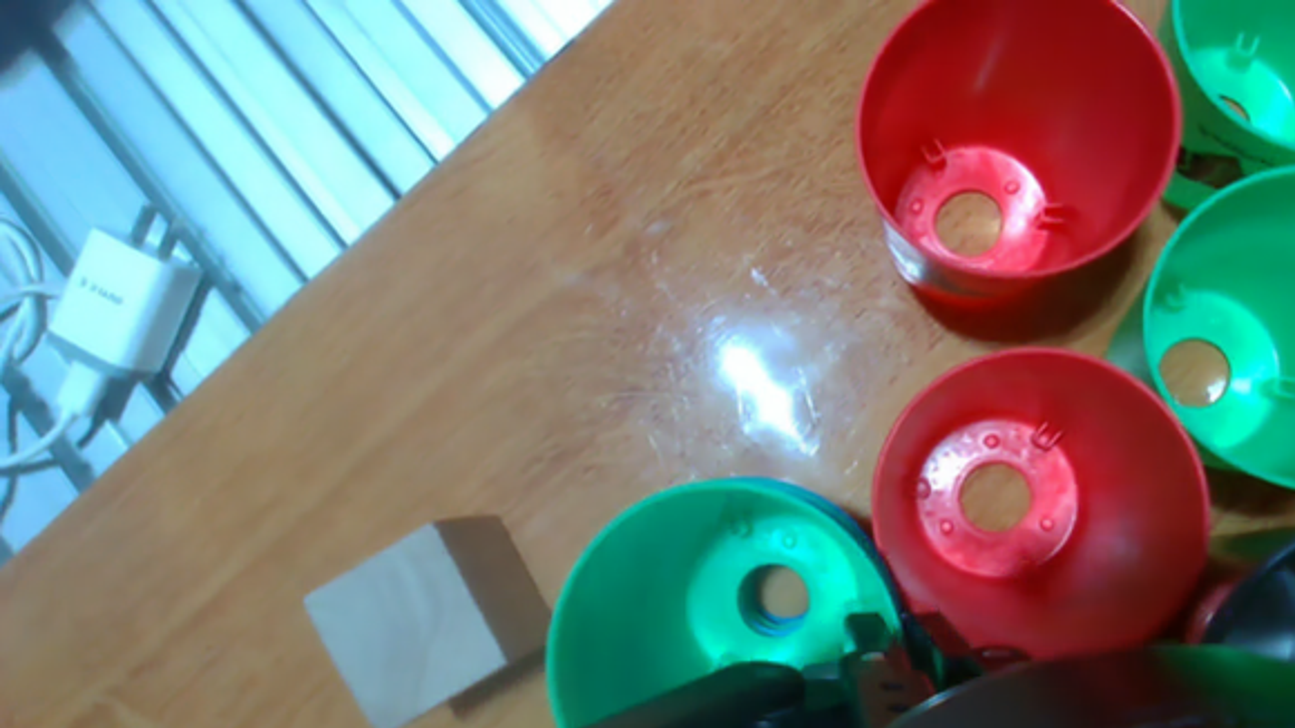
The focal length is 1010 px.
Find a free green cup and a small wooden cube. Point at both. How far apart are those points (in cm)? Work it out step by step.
Free green cup: pixel (697, 615), depth ≈ 29.1 cm
Small wooden cube: pixel (434, 615), depth ≈ 30.0 cm
Difference across the image ≈ 7.8 cm
Depth difference = 30.0 − 29.1 = 0.9 cm
Straight-line distance = √(difference across the image² + depth difference²) = √(7.8² + 0.9²) = 7.9 cm
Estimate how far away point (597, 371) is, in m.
0.35
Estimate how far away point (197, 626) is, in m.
0.37
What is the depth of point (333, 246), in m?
0.37
